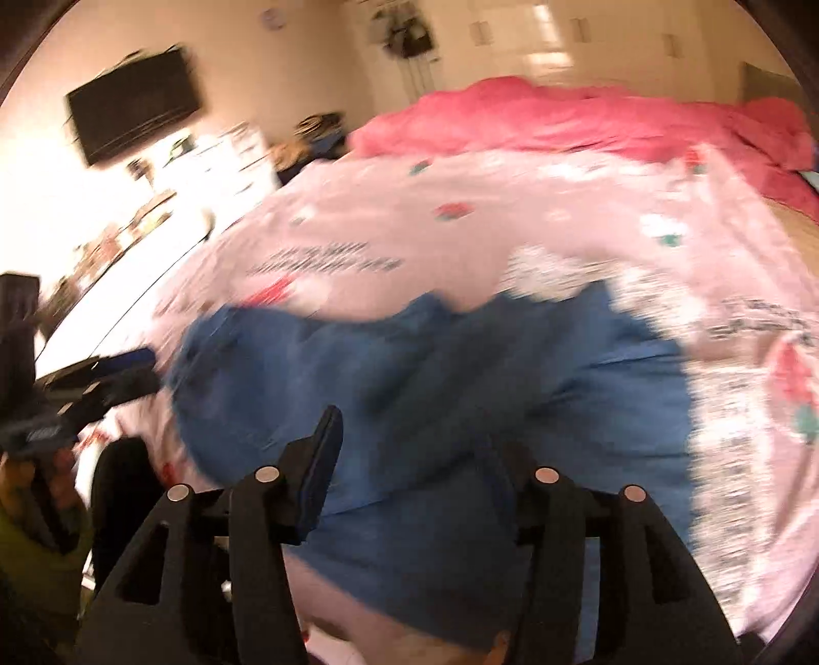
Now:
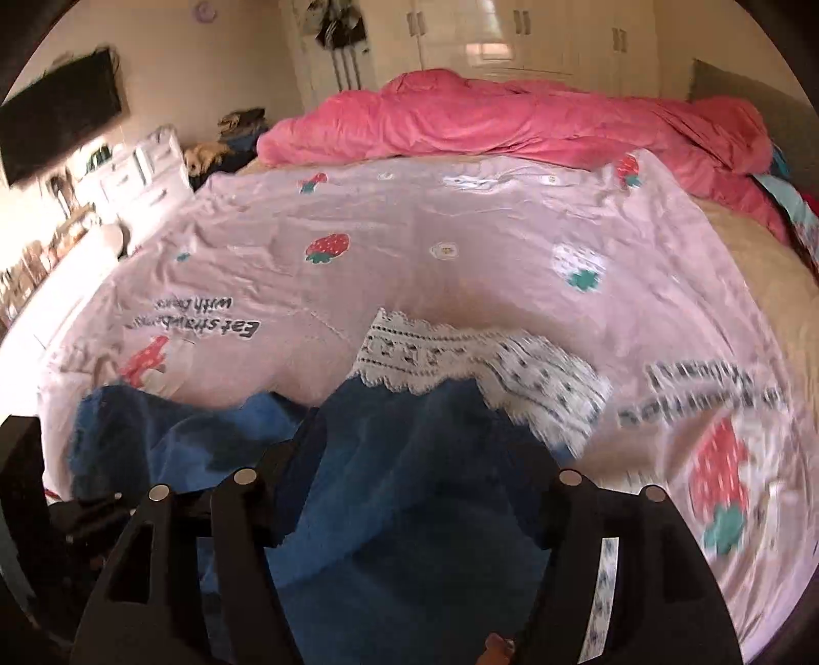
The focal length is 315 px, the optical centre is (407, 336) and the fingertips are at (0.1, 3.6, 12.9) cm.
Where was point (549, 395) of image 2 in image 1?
[660, 306]
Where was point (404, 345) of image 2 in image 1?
[542, 272]
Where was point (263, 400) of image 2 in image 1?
[425, 305]
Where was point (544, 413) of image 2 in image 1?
[658, 318]
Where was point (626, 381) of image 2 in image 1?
[711, 309]
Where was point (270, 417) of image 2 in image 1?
[432, 319]
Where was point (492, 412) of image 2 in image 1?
[622, 313]
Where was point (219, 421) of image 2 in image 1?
[376, 324]
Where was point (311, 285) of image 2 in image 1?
[445, 236]
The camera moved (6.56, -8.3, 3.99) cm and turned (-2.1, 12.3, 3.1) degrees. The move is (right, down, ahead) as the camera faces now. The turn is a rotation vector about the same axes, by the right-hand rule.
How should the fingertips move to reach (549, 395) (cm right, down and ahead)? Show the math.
Match in image 1: (660, 306)
Lens distortion: too large to triangulate
Depth by eye: about 20.1 cm
Right of the camera: about 10.0 cm
Down from the camera: about 4.1 cm
Offset = (right, down, depth) - fingertips = (10.0, 4.1, 20.1) - (0.1, 3.6, 12.9) = (9.9, 0.5, 7.2) cm
Between the fingers? no
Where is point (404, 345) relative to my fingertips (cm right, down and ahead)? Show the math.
Match in image 1: (542, 272)
Lens distortion: small
With the camera's turn undone = (542, 272) rotated by (2.1, -12.3, -3.1) degrees = (465, 259)
Disparity in y = 259 - 345 = -86 px
Pixels from centre = 259 - 336 = -77 px
Depth = (focal length * move down - pixels from centre * move ahead) / disparity = (315 * (-8.3) - (-77) * 3.99) / (-86) = (-2614.5 - (-307.23)) / (-86) = -2307.27 / (-86) = 26.8 cm
Right of the camera = (x - centre x) * depth / focal length = (404 - 407) * 26.8 / 315 = -0.3 cm
Down from the camera = (y - centre y) * depth / focal length = (345 - 336) * 26.8 / 315 = 0.8 cm
Offset = (right, down, depth) - fingertips = (-0.3, 0.8, 26.8) - (0.1, 3.6, 12.9) = (-0.4, -2.8, 13.9) cm
Between the fingers? no
